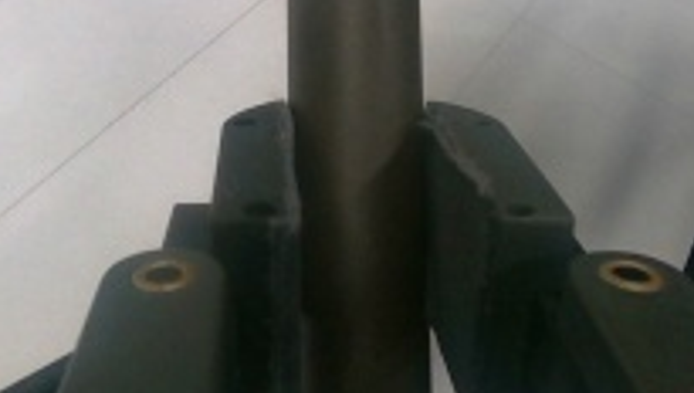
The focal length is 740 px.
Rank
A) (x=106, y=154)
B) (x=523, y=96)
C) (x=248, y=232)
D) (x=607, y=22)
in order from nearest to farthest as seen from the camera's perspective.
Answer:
(x=248, y=232)
(x=106, y=154)
(x=523, y=96)
(x=607, y=22)

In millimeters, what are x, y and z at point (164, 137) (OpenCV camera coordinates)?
(-67, -21, 265)

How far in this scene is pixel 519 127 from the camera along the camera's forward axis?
30.8 cm

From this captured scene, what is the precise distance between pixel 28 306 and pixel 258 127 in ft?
0.486

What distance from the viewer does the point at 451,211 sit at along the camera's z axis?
95 millimetres

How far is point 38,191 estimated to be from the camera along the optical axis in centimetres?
24.1

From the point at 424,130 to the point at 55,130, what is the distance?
192mm

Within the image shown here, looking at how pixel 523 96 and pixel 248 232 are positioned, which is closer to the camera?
pixel 248 232

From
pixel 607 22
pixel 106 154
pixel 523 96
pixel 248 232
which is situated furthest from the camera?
pixel 607 22

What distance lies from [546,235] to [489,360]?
0.055 ft

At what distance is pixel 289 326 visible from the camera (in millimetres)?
84

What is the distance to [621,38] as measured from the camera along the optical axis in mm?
357

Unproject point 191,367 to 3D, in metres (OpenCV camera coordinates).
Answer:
(-0.014, 0.016, 0.065)

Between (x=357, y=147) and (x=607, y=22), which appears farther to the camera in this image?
(x=607, y=22)

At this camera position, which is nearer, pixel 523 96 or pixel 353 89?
pixel 353 89

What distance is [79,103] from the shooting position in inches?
10.47

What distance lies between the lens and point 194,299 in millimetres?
75

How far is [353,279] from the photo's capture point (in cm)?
9.8

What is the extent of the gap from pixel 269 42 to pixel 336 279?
0.726 feet

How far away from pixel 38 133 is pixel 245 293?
19.9cm

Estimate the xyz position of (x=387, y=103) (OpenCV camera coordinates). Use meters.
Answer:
(0.005, -0.012, 0.097)

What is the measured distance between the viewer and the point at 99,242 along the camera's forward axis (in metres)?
0.235
